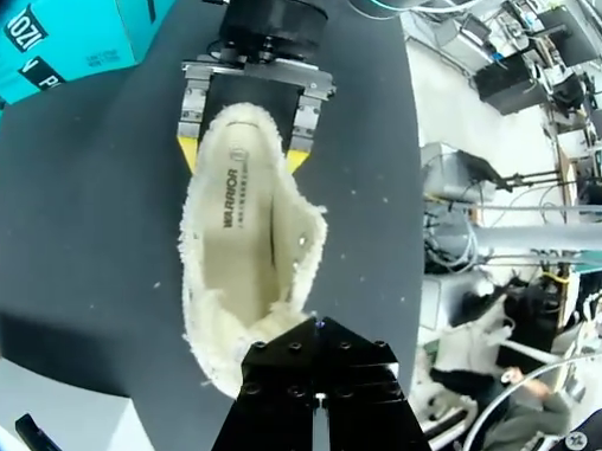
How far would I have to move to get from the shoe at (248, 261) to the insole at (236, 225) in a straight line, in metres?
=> 0.033 metres
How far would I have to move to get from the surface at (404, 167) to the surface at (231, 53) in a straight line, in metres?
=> 0.249 metres
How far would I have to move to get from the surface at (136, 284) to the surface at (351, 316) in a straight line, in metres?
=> 0.234 metres
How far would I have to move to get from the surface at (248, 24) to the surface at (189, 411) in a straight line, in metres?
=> 0.349 metres
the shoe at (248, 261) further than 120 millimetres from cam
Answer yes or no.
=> Yes
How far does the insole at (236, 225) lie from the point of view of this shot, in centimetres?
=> 21.6 centimetres
